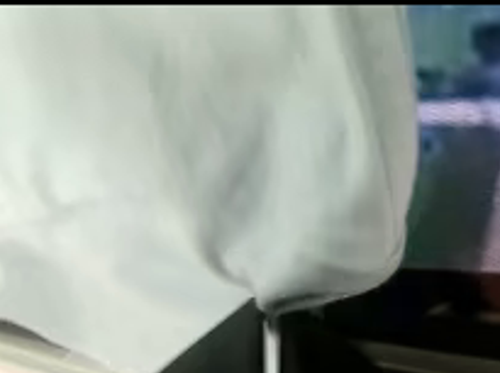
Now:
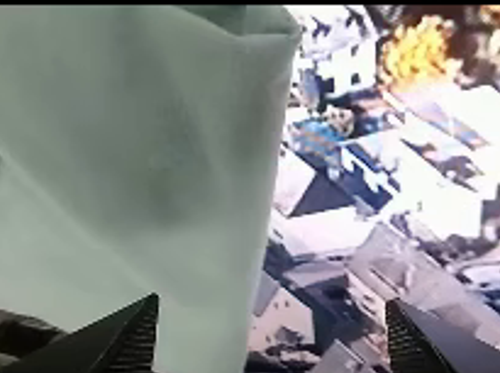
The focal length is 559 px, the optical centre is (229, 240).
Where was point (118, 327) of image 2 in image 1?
on the gripper
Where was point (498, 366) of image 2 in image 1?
on the gripper
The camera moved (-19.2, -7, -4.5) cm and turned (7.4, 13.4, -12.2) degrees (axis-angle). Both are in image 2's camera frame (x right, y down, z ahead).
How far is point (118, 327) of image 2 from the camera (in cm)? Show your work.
Match in image 1: it moves with the camera, so can't triangulate
Depth ≈ 14.7 cm
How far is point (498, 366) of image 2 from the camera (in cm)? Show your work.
Match in image 1: it moves with the camera, so can't triangulate
Depth ≈ 12.3 cm
